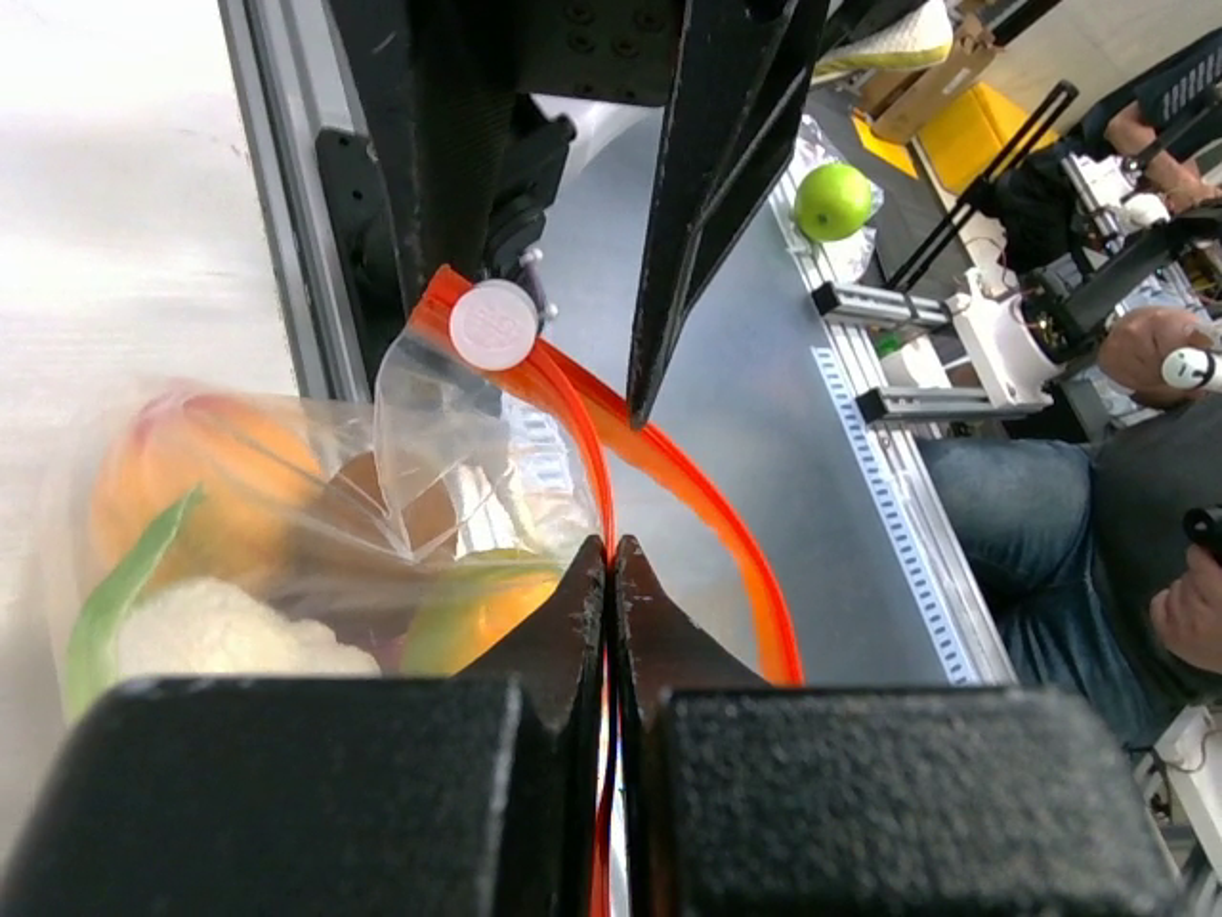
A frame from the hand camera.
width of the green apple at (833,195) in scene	7.9 cm.
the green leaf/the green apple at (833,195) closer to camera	The green leaf.
